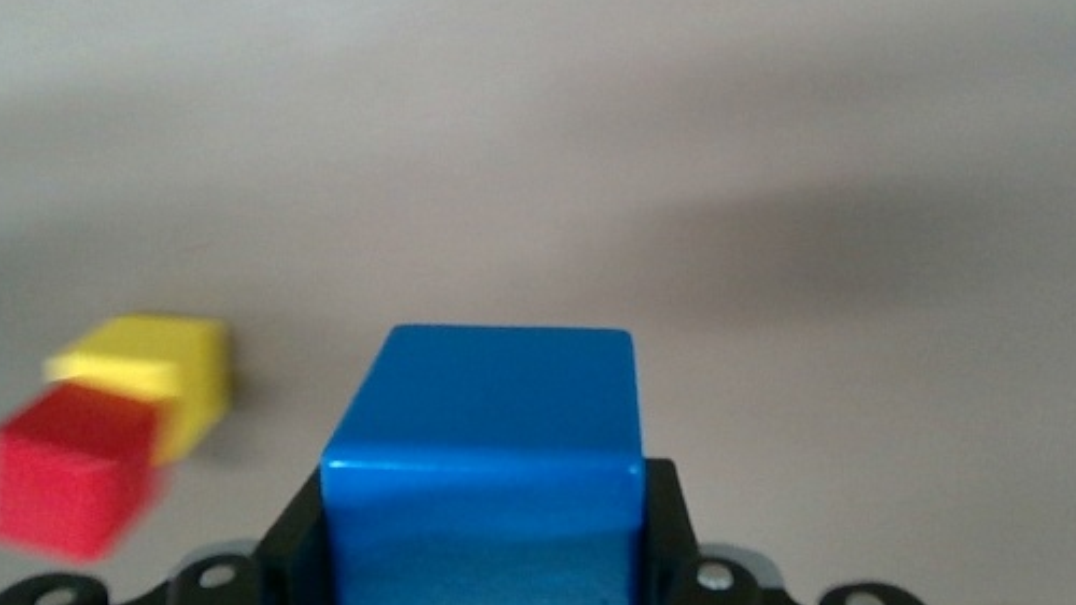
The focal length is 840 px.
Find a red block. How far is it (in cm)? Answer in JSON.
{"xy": [65, 472], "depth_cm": 32.5}
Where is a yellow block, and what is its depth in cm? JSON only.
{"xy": [171, 360], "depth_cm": 36.9}
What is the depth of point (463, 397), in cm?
13.9
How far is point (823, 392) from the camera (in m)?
0.384
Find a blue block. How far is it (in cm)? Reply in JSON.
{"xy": [480, 461], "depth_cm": 12.2}
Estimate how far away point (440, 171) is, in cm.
37.2
